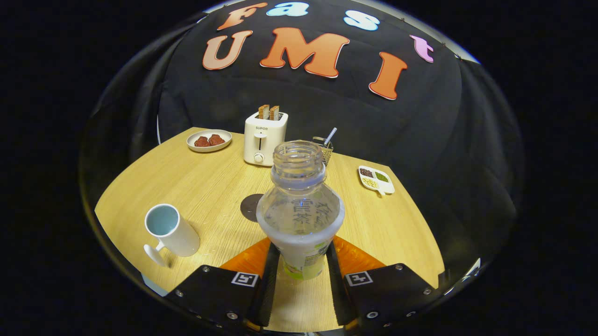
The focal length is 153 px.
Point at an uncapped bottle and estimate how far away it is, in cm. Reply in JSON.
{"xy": [300, 205], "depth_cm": 8.5}
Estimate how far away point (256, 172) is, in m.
0.457
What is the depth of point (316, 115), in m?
0.629
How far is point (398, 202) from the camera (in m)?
0.474
